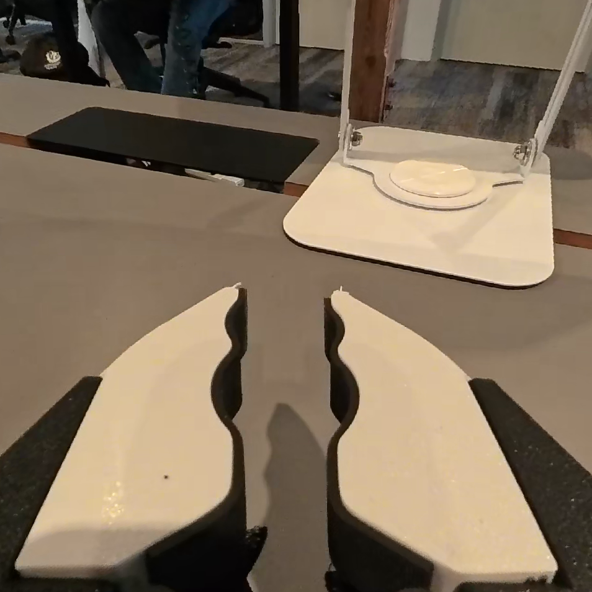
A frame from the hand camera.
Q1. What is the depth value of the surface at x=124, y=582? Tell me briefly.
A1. In this image, the depth of the surface at x=124, y=582 is roughly 6 cm.

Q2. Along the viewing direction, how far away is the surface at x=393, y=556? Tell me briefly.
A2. Along the camera's viewing axis, the surface at x=393, y=556 is 6 cm out.

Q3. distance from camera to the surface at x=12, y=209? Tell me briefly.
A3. From the viewpoint of this photo, the surface at x=12, y=209 is 35 cm away.

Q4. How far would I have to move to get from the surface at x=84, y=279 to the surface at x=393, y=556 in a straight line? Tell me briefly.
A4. The Euclidean distance from the surface at x=84, y=279 to the surface at x=393, y=556 measures 27 cm.

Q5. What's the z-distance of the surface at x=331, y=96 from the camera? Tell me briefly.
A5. The estimated depth of the surface at x=331, y=96 from the camera is 279 cm.

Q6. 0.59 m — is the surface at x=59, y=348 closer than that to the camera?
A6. yep

